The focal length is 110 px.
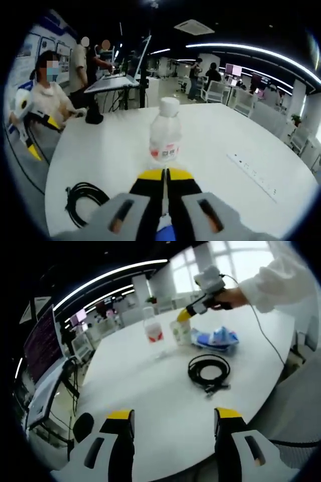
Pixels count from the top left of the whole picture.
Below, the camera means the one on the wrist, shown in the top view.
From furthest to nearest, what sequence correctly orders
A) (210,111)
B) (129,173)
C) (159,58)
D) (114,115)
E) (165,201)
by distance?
(159,58) → (210,111) → (114,115) → (129,173) → (165,201)

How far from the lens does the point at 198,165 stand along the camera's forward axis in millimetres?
268

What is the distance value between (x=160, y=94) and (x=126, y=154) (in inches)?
146.73

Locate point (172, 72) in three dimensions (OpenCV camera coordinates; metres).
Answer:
(0.364, -2.517, 4.896)

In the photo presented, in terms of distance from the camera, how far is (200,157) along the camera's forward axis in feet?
0.971

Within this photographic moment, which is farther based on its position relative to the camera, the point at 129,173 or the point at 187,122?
the point at 187,122

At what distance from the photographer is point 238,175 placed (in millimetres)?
227

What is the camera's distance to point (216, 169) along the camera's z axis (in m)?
0.253

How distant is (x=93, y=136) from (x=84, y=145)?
0.052m

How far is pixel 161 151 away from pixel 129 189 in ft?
0.384

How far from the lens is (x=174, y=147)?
0.186 metres

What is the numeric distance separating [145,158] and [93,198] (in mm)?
176

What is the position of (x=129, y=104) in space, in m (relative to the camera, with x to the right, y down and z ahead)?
(-0.907, -0.451, 2.560)

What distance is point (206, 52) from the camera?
4328 millimetres

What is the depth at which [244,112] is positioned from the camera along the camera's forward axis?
178.4 cm

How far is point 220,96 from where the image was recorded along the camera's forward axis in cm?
247.0

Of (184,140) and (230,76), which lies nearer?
(184,140)

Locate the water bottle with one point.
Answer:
(165, 138)
